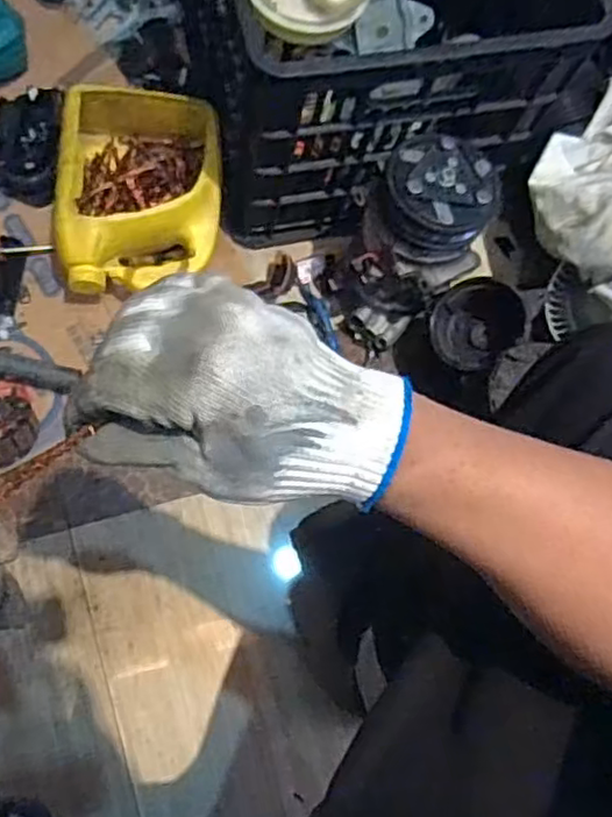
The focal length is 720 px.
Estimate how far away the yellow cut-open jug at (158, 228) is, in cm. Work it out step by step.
Endpoints: (136, 88), (136, 292)
Real span ≈ 23.0 cm
Span in pixels = 292 − 88 = 204 px
Depth = focal length × real span ÷ span in pixels = 720 × 23.0 ÷ 204 = 81.2 cm
